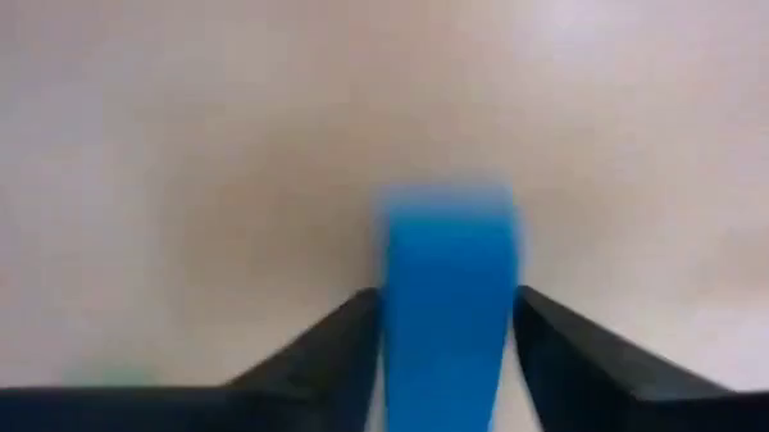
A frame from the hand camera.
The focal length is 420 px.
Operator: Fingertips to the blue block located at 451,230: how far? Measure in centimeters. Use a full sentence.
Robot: The separation between the fingertips and the blue block located at 451,230 measures 3.3cm.
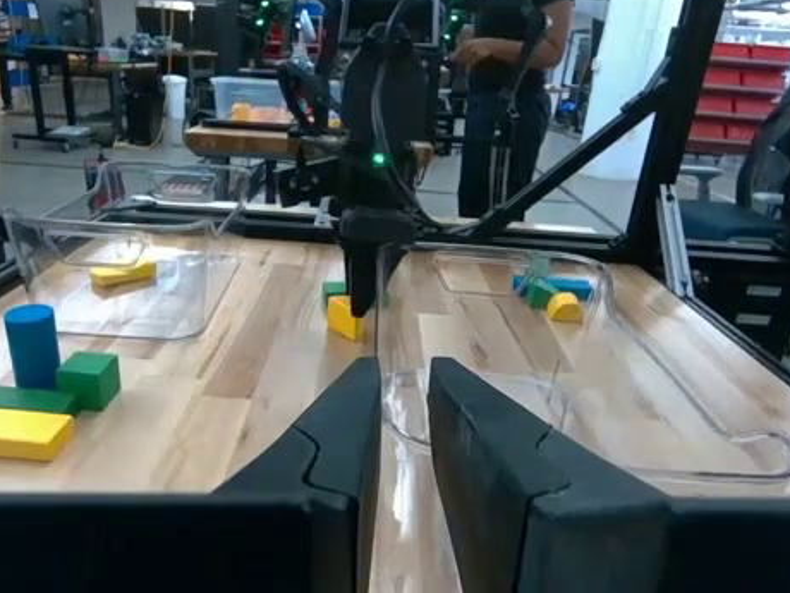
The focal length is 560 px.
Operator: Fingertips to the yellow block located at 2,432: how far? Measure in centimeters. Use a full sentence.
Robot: The separation between the fingertips and the yellow block located at 2,432 measures 32.1cm.
